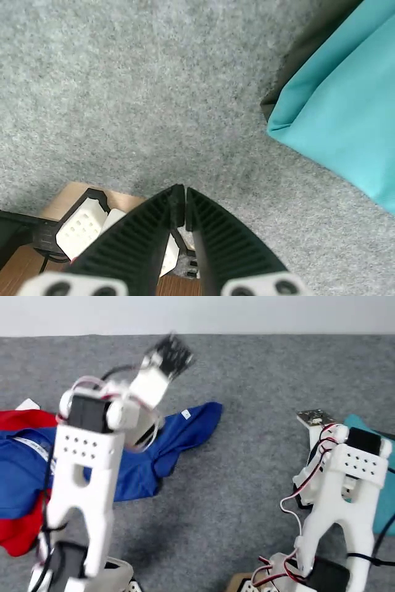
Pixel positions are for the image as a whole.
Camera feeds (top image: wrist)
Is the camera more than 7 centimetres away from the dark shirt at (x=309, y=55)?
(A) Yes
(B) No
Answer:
(A)
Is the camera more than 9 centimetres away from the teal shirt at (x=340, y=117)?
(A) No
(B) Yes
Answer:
(B)
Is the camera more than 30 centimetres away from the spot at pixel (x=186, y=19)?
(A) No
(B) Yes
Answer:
(A)
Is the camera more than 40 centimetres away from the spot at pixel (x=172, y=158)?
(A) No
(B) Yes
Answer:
(A)
